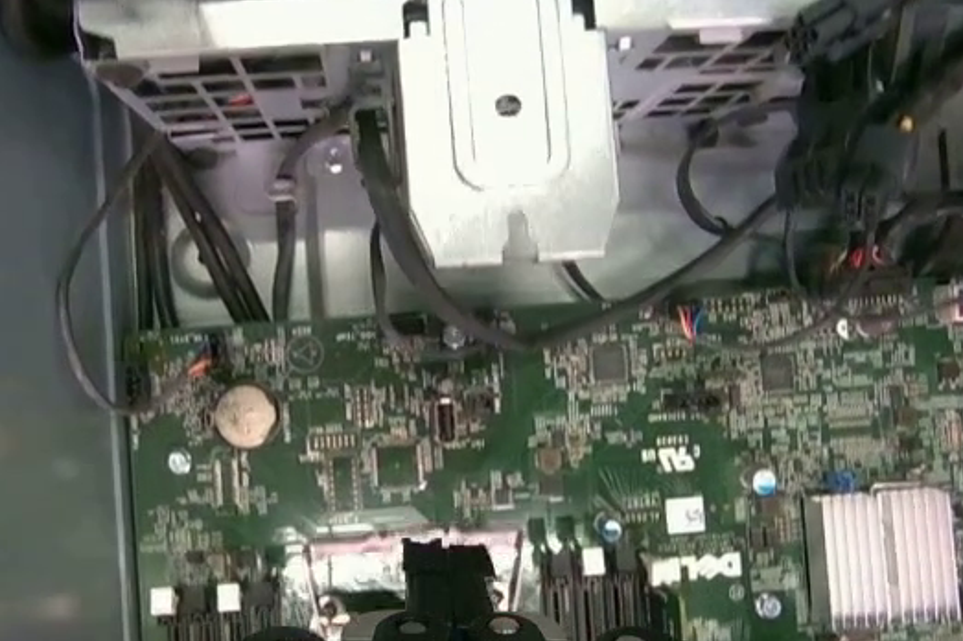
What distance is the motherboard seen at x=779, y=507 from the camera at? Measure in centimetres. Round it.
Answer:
25
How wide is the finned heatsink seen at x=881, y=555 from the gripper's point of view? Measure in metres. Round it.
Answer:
0.05
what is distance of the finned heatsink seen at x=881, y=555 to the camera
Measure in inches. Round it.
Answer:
10
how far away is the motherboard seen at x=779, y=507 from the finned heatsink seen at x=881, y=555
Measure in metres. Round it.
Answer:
0.04
